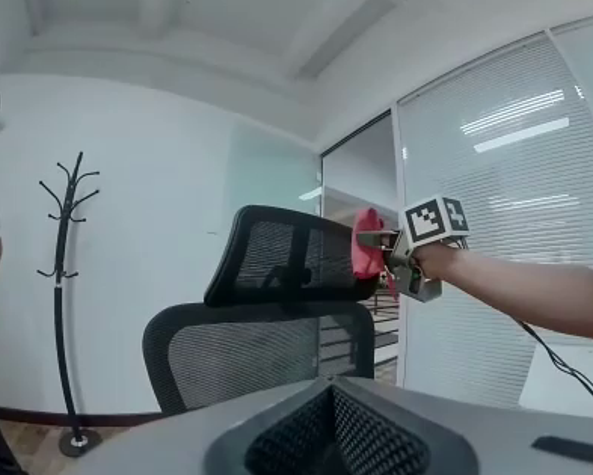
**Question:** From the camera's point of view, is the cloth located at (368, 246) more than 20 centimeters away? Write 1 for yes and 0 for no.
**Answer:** 1

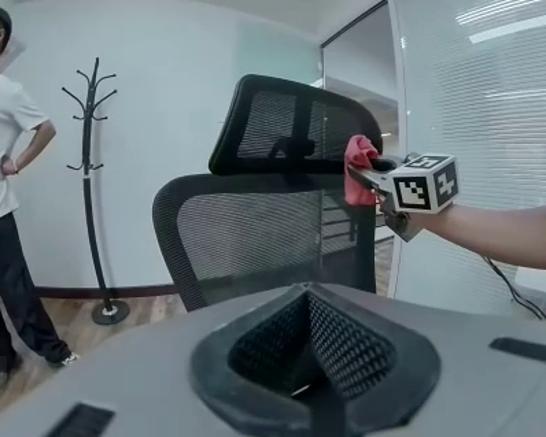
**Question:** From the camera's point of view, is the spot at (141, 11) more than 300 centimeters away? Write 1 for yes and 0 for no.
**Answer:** 0

